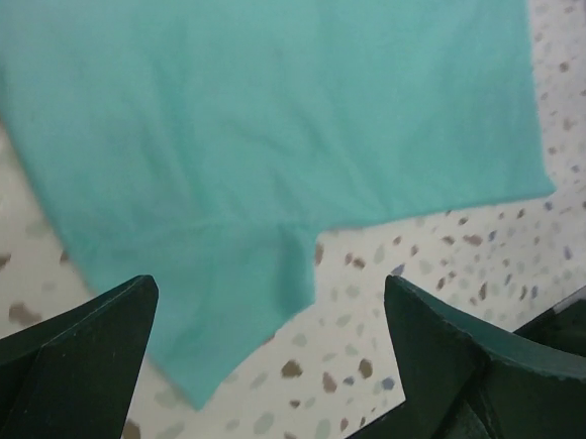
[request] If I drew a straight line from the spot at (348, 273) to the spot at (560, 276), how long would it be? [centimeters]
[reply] 34.1
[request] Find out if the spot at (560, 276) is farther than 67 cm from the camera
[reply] No
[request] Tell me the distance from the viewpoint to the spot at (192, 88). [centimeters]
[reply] 30.1
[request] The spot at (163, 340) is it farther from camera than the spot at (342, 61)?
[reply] No
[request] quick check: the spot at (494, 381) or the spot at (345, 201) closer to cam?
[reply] spot at (494, 381)
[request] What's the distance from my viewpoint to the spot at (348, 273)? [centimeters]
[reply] 36.1
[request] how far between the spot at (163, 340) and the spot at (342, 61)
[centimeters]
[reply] 28.8
